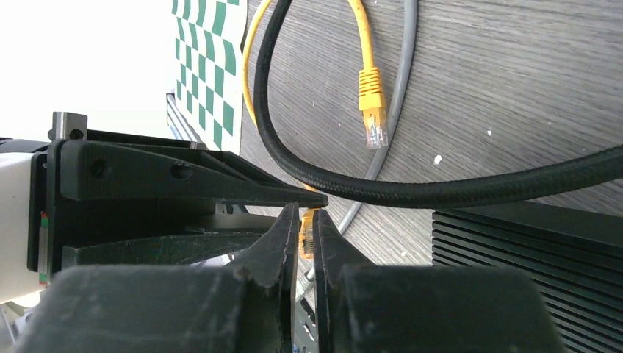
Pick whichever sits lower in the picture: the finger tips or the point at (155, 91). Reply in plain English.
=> In the picture, the finger tips appear lower than the point at (155, 91).
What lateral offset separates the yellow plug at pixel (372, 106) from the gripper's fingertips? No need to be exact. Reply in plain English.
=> Roughly 36 millimetres right for the yellow plug at pixel (372, 106).
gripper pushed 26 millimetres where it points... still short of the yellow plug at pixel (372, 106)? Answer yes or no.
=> yes
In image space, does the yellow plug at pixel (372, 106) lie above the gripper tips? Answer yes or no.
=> Yes.
